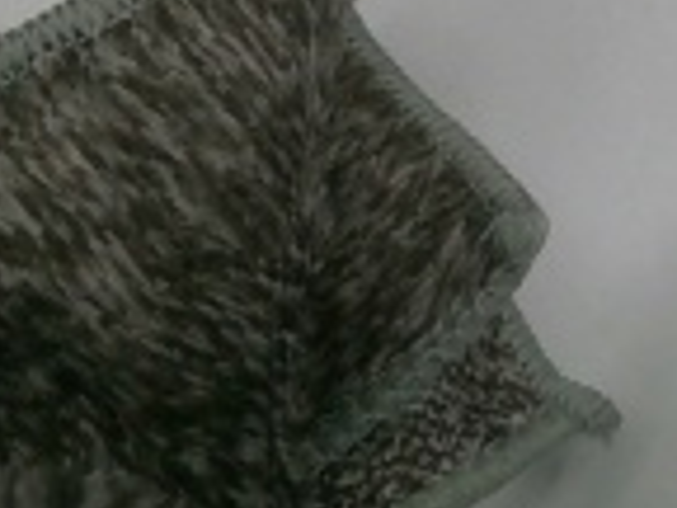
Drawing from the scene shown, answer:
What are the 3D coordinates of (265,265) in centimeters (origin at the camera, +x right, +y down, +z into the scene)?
(-0.9, 0.1, 13.4)

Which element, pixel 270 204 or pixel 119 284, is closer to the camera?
pixel 119 284

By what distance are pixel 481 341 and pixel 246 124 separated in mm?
45

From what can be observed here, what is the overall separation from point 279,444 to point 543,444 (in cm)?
4.2

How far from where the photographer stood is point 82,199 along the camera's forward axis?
0.389ft

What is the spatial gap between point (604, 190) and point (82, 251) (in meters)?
0.084

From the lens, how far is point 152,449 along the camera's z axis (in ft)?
0.350

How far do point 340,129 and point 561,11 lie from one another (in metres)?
0.050

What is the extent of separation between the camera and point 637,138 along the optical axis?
0.537 ft

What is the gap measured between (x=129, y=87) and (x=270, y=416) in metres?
0.050

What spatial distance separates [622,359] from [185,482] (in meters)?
0.074

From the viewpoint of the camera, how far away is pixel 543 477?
0.146 metres

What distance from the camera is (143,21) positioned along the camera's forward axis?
140 mm

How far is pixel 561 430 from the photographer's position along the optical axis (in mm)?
142

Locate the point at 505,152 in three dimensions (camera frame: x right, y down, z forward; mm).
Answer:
(27, -16, 163)

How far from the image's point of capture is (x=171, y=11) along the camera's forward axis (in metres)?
0.141

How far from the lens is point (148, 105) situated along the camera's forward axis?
0.450 feet

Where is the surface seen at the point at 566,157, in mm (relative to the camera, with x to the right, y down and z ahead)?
(37, -16, 163)

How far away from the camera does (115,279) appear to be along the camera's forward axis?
11.4cm

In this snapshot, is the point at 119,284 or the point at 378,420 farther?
the point at 378,420
